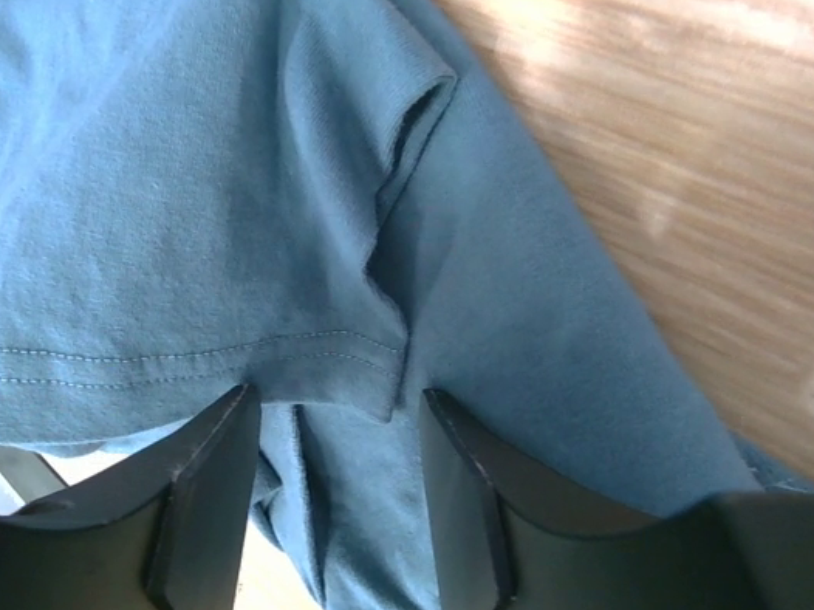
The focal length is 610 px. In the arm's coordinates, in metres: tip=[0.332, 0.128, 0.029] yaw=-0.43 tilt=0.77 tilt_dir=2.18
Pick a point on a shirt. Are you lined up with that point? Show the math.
Shirt: pixel (160, 191)
Spot straight below the gripper: (336, 402)
Offset right in the picture ≈ -0.032 m
Offset up in the picture ≈ 0.050 m
Picture right, in the arm's axes = (cos(yaw), sin(yaw)) = (cos(-0.43), sin(-0.43)) = (0.909, -0.417)
Picture up, in the arm's axes = (-sin(yaw), cos(yaw)) = (0.417, 0.909)
Move = offset right × picture right + offset up × picture up = -0.032 × (0.909, -0.417) + 0.050 × (0.417, 0.909) = (-0.008, 0.059) m
New position = tip + move = (0.332, 0.128) + (-0.008, 0.059) = (0.324, 0.187) m
Length of the move = √((-0.008)² + 0.059²) = 0.060 m
Lined up (within 0.02 m)? 0.060 ≥ 0.02, so no
